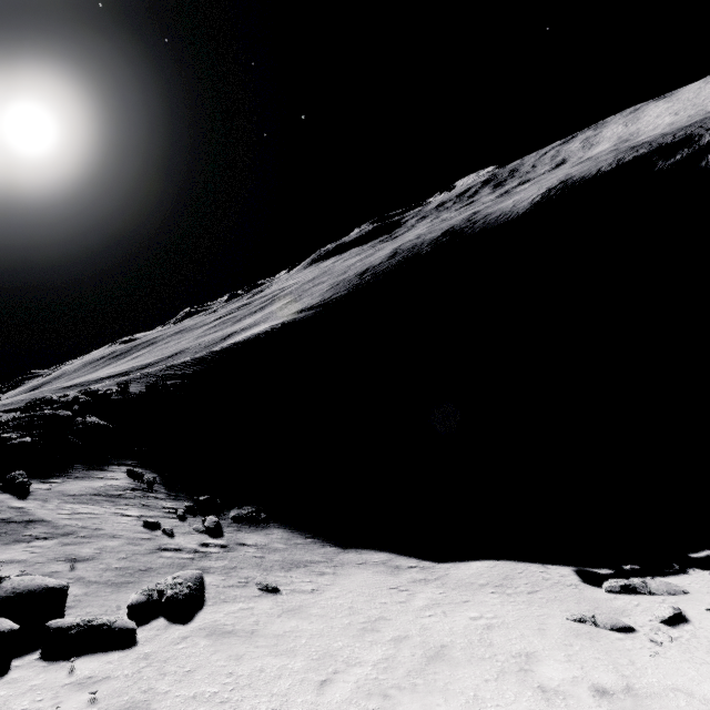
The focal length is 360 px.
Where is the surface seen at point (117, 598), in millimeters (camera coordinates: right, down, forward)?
(-6845, 7004, 10211)

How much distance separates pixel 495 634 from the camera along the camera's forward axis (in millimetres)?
10734

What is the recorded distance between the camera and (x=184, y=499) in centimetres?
1780

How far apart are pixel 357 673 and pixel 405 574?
6560mm

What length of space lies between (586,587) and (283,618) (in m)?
11.5

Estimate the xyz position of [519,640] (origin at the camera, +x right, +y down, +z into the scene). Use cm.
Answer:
(485, 842, 1046)

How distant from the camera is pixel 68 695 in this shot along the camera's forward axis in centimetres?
679

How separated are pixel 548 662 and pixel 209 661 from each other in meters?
8.75

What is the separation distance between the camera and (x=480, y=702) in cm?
789

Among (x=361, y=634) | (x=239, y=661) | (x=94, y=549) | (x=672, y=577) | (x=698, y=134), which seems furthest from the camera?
(x=698, y=134)

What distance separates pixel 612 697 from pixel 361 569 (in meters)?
8.61

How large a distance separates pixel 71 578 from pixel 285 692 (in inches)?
300

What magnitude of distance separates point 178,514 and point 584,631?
1604 centimetres

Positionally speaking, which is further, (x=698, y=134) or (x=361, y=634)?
(x=698, y=134)

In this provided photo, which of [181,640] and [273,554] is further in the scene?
[273,554]

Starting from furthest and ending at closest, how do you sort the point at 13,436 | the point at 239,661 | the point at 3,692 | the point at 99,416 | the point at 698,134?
1. the point at 698,134
2. the point at 99,416
3. the point at 13,436
4. the point at 239,661
5. the point at 3,692

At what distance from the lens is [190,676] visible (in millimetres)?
7730

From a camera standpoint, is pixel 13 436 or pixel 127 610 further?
pixel 13 436

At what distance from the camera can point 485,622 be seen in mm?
11352

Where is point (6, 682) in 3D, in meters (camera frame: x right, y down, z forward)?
(-6.80, 6.38, 6.91)

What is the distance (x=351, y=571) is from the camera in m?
14.3

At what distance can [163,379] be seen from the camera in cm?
3497

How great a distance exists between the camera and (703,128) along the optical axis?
5338 cm
